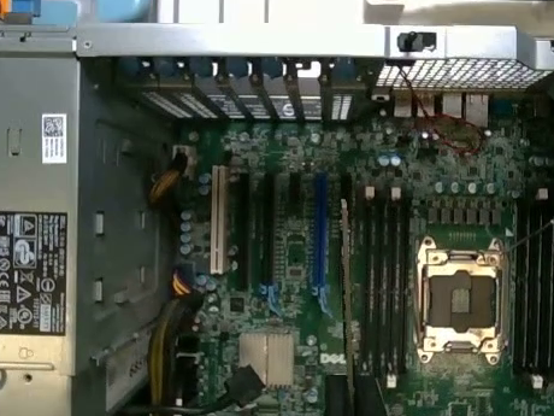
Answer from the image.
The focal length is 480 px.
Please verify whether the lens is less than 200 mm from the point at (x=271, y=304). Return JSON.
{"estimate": false}
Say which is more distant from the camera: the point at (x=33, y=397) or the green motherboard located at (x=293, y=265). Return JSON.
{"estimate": "green motherboard located at (x=293, y=265)"}
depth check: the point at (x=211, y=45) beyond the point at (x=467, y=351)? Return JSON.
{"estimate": false}
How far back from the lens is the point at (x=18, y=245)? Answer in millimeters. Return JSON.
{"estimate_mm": 256}
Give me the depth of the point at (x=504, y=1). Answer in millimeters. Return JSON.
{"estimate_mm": 373}
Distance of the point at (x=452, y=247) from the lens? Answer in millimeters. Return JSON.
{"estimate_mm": 376}
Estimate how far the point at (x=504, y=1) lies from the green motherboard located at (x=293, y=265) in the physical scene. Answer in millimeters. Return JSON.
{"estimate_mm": 277}
